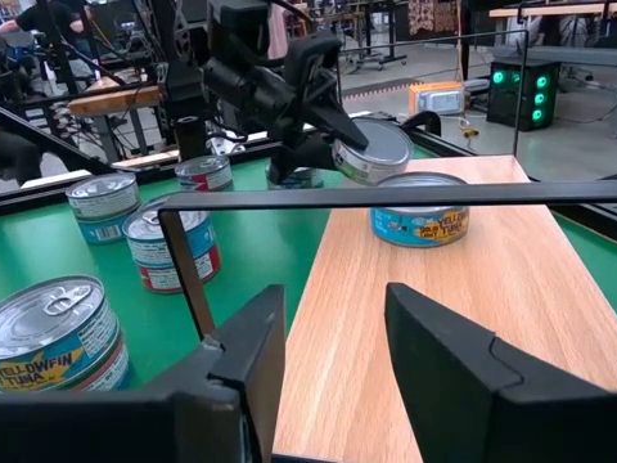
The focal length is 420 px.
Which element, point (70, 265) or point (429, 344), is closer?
point (429, 344)

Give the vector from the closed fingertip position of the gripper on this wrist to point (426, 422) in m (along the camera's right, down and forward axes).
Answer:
(0.016, 0.019, -0.027)

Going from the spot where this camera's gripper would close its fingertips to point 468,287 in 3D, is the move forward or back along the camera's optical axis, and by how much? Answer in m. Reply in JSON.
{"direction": "forward", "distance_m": 0.183}

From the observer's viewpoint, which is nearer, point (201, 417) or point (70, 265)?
point (201, 417)

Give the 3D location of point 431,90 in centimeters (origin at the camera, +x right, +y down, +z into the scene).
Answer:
(103.1, -118.5, 355.6)

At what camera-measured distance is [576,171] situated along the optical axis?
2.812 meters

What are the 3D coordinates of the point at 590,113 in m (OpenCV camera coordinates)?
(2.426, -1.012, 3.663)

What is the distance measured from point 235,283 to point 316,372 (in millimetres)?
191

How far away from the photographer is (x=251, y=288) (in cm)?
40.2

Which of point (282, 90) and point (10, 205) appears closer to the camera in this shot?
point (282, 90)

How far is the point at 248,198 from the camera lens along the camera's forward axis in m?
0.128

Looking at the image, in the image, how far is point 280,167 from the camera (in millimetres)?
503

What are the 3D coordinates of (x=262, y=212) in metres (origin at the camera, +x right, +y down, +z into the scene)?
(-0.060, -0.025, 0.551)

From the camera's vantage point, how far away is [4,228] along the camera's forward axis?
62.1cm

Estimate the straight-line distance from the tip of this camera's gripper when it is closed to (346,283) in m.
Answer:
0.204

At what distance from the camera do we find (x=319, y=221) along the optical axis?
0.508 metres

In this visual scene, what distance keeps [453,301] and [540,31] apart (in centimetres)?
415.1

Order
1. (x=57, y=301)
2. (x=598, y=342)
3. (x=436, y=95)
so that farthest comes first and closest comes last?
(x=436, y=95), (x=57, y=301), (x=598, y=342)

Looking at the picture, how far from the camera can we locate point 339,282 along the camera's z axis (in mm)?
314

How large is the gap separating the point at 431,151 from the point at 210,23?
403 mm

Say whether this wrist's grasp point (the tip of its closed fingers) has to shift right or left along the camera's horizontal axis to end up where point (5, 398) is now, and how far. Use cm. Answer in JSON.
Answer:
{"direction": "left", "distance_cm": 3.2}

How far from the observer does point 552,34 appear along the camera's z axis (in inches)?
138.62

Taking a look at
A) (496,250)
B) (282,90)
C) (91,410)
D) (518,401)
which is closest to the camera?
(91,410)

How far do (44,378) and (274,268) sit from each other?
0.224 m

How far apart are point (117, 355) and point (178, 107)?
0.458 metres

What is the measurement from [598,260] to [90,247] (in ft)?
1.816

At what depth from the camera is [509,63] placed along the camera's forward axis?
3450 millimetres
